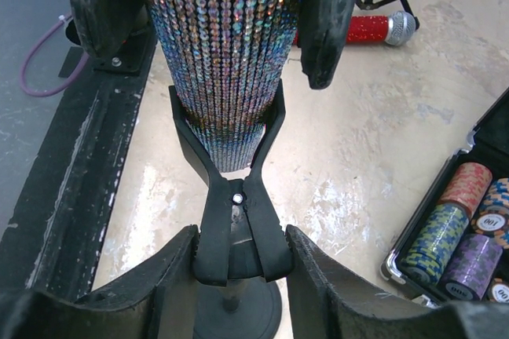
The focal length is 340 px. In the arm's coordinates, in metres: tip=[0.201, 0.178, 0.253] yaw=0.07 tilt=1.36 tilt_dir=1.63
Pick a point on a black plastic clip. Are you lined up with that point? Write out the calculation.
Black plastic clip: at (243, 251)
Going straight down, the gripper lands at: (241, 253)
Offset right in the picture ≈ -0.001 m
Offset up in the picture ≈ -0.009 m
Picture right, in the arm's axes = (cos(yaw), sin(yaw)) = (cos(0.07), sin(0.07)) = (0.998, 0.070)
Picture up, in the arm's axes = (-sin(yaw), cos(yaw)) = (-0.070, 0.998)
Move = offset right * picture right + offset up * picture up = -0.001 * (0.998, 0.070) + (-0.009) * (-0.070, 0.998) = (0.000, -0.009) m
New position = tip + move = (0.201, 0.178) + (0.000, -0.009) = (0.201, 0.169) m
Length of the move = sqrt(0.000^2 + (-0.009)^2) = 0.009 m
Lined up (within 0.02 m)? 0.009 < 0.02, so yes
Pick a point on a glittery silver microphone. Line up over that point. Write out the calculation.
Glittery silver microphone: at (226, 38)
Going straight down, the gripper lands at: (241, 253)
Offset right in the picture ≈ -0.007 m
Offset up in the picture ≈ 0.019 m
Picture right, in the arm's axes = (cos(yaw), sin(yaw)) = (cos(0.07), sin(0.07)) = (0.998, 0.070)
Picture up, in the arm's axes = (-sin(yaw), cos(yaw)) = (-0.070, 0.998)
Move = offset right * picture right + offset up * picture up = -0.007 * (0.998, 0.070) + 0.019 * (-0.070, 0.998) = (-0.008, 0.018) m
New position = tip + move = (0.201, 0.178) + (-0.008, 0.018) = (0.193, 0.196) m
Length of the move = sqrt((-0.008)^2 + 0.018^2) = 0.01970 m
Lined up before moving (within 0.02 m)? 0.01970 < 0.02, so yes
